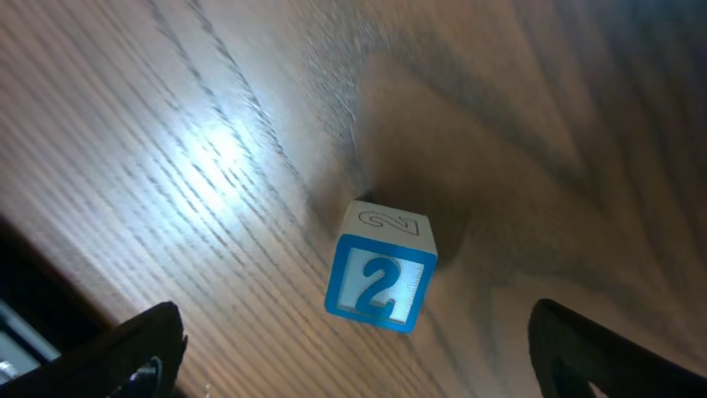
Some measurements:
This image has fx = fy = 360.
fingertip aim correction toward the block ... right: 11 mm and up: 13 mm
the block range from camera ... 104 mm
